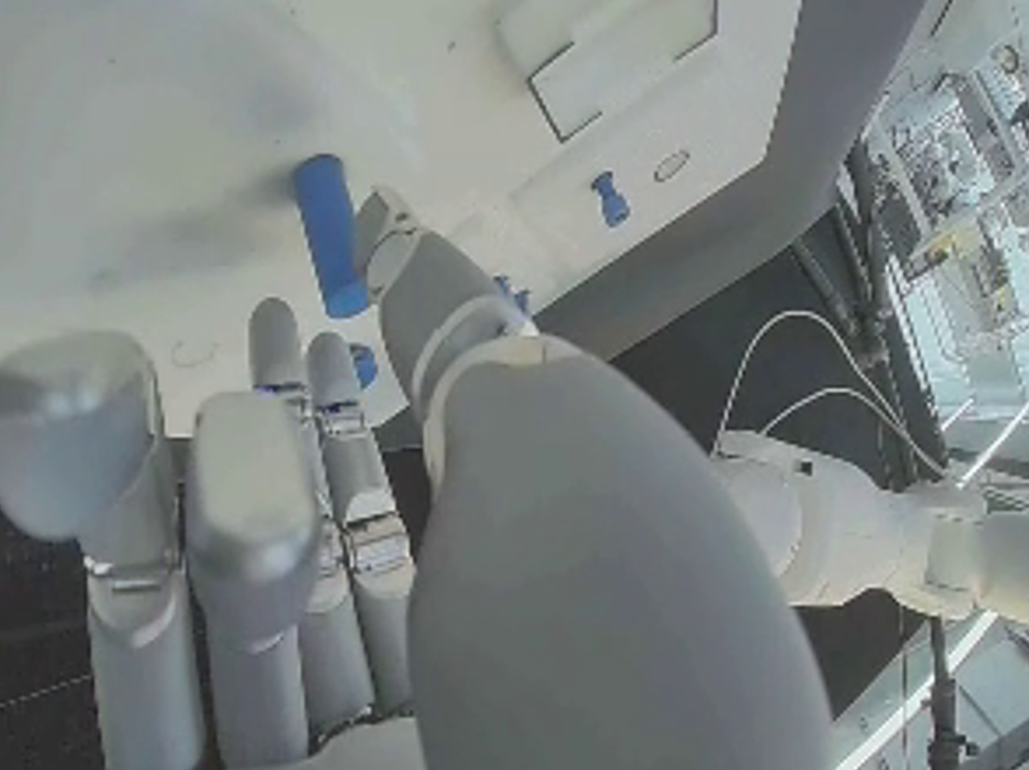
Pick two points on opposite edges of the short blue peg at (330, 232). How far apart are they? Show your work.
Physical size ≈ 4.4 cm
Endpoints: (314, 159), (349, 317)
Size in the image = sqrt((349 - 314)^2 + (317 - 159)^2) = 162 px
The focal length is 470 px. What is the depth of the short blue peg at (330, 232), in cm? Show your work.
Depth = focal length * physical size / size in the image = 470 * 4.4 / 162 = 12.8 cm
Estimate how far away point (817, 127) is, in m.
0.280
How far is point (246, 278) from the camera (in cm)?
18.1
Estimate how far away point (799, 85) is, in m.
0.218
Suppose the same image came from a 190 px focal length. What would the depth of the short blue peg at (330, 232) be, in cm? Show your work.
Depth = focal length * physical size / size in the image = 190 * 4.4 / 162 = 5.2 cm
